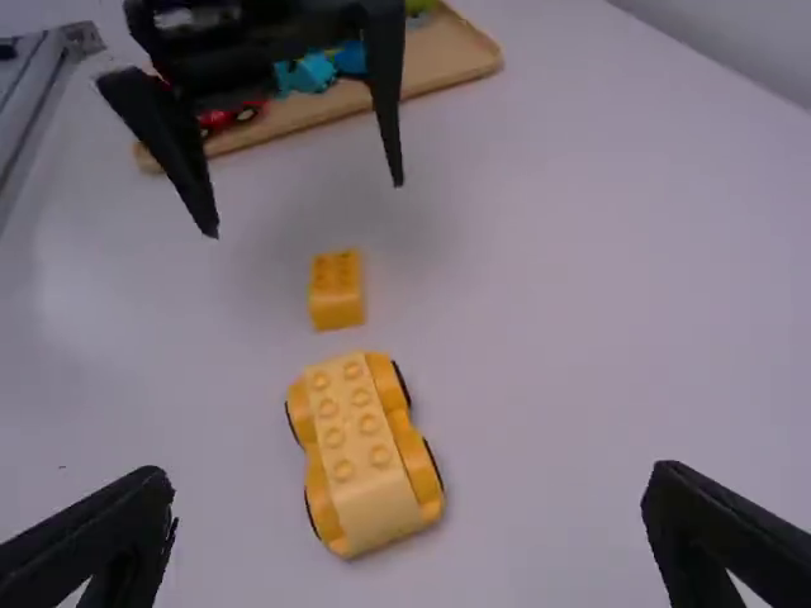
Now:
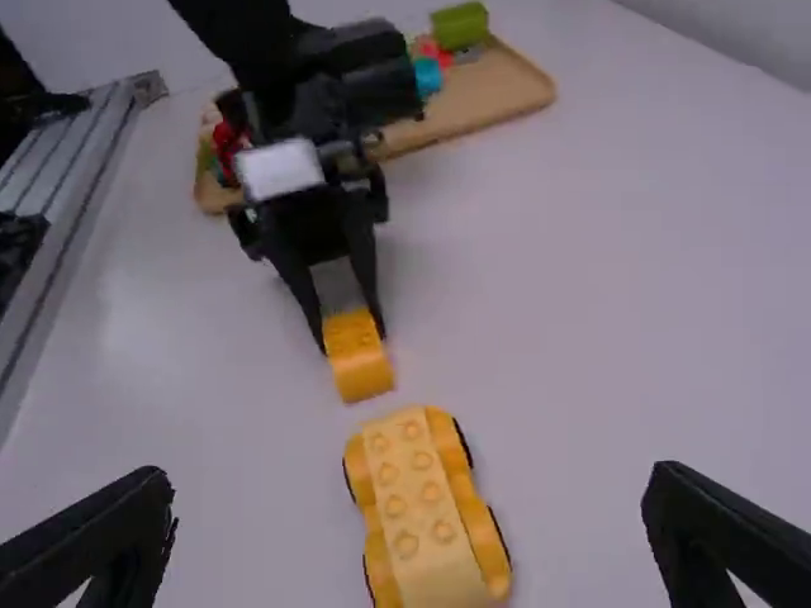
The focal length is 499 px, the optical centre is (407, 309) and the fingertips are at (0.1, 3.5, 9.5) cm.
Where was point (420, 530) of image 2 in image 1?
[357, 457]
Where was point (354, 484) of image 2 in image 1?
[296, 423]
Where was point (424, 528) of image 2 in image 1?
[361, 455]
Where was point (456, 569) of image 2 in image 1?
[391, 491]
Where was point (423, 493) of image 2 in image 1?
[362, 425]
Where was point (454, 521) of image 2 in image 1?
[390, 449]
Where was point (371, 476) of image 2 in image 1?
[312, 412]
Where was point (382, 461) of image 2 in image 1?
[322, 397]
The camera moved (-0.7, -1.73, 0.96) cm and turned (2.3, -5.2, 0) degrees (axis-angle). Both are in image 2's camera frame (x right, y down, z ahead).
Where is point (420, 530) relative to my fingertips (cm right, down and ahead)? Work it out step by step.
In image 1: (357, 457)
Lens distortion: small
Corrected for the turn = (357, 457) rotated by (-2.3, 5.2, 0) degrees = (402, 478)
Shift in y = 478 − 530 = -52 px
Pixels from centre = 478 − 309 = 169 px
Depth = (focal length × move down − pixels from centre × move ahead) / shift = (499 × (-1.73) − 169 × 0.96) / (-52) = (-863.27 − 162.24) / (-52) = -1025.51 / (-52) = 19.7 cm
Right of the camera = (x − centre x) × depth / focal length = (420 − 407) × 19.7 / 499 = 0.5 cm
Down from the camera = (y − centre y) × depth / focal length = (530 − 309) × 19.7 / 499 = 8.7 cm
From the fingertips = (right, down, depth) − fingertips = (0.5, 8.7, 19.7) − (0.1, 3.5, 9.5) = (0.4, 5.2, 10.2) cm
Between the fingers? no
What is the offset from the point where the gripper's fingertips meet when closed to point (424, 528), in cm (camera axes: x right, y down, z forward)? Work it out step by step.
In image 1: (361, 455)
Lens distortion: small
Corrected for the turn = (361, 455) rotated by (-2.3, 5.2, 0) degrees = (406, 476)
Shift in y = 476 − 528 = -52 px
Pixels from centre = 476 − 309 = 167 px
Depth = (focal length × move down − pixels from centre × move ahead) / shift = (499 × (-1.73) − 167 × 0.96) / (-52) = (-863.27 − 160.32) / (-52) = -1023.59 / (-52) = 19.7 cm
Right of the camera = (x − centre x) × depth / focal length = (424 − 407) × 19.7 / 499 = 0.7 cm
Down from the camera = (y − centre y) × depth / focal length = (528 − 309) × 19.7 / 499 = 8.6 cm
From the fingertips = (right, down, depth) − fingertips = (0.7, 8.6, 19.7) − (0.1, 3.5, 9.5) = (0.6, 5.1, 10.2) cm
Between the fingers? no
